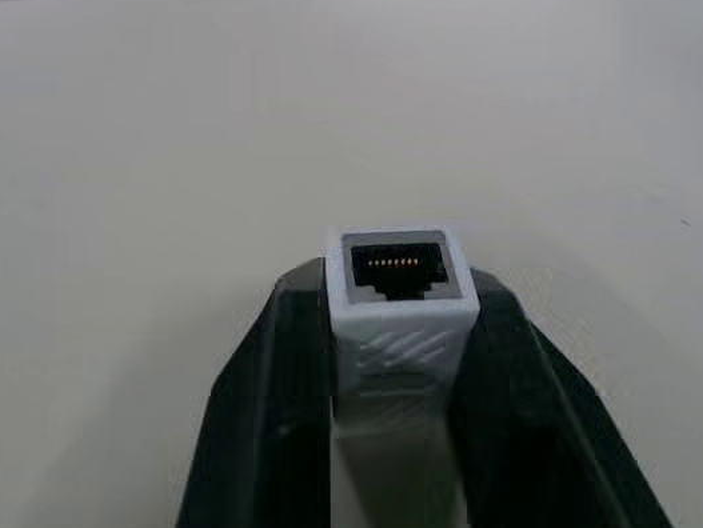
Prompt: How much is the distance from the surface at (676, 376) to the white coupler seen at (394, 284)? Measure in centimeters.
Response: Roughly 5.8 cm in a straight line.

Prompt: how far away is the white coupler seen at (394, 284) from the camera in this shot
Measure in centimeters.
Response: Maybe 7.6 cm.

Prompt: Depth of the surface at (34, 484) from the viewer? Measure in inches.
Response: Maybe 3.2 in.

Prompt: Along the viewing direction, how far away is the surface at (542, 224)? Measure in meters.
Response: Roughly 0.120 m.

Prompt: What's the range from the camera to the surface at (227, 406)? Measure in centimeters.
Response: I'd say 6.2 cm.

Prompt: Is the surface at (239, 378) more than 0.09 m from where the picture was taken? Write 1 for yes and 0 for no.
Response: 0

